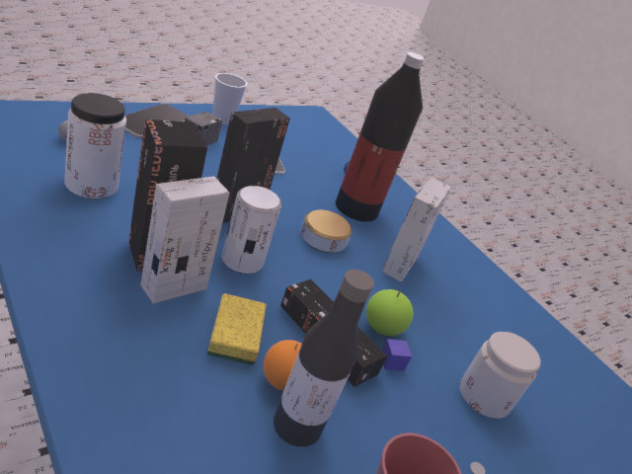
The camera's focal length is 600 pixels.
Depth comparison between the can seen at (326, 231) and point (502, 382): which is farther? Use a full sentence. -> Checking the can seen at (326, 231) against point (502, 382), the farther from the camera turns out to be the can seen at (326, 231).
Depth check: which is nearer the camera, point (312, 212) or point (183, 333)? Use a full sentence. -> Of point (312, 212) and point (183, 333), the shallower in depth is point (183, 333).
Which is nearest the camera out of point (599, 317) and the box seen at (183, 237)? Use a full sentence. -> Point (599, 317) and the box seen at (183, 237) differ in depth, and the closer of them is the box seen at (183, 237).
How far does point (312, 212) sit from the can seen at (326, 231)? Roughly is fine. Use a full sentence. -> Measured point to point, the can seen at (326, 231) and point (312, 212) are 54 millimeters apart.
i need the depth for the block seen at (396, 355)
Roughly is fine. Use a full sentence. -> The distance from the camera to the block seen at (396, 355) comes out to 811 millimeters.
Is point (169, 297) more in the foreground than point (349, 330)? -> nope
